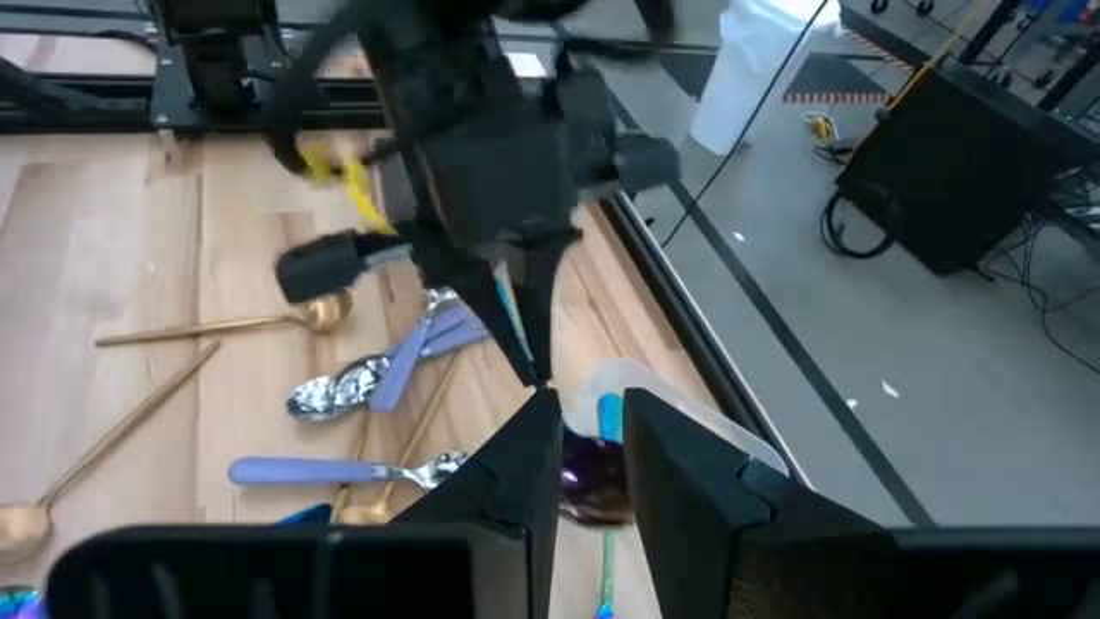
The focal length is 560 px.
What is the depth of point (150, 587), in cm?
3.5
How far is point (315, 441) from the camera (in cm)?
38.1
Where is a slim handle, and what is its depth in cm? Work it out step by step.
Location: (253, 471)
Endpoints: (229, 471), (401, 471)
Size in the image = 401 − 229 = 172 px
Real size ≈ 10.3 cm
Depth = focal length × real size ÷ size in the image = 560 × 10.3 ÷ 172 = 33.5 cm
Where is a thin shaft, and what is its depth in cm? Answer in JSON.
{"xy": [174, 384], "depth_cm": 38.4}
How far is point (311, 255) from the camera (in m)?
0.223
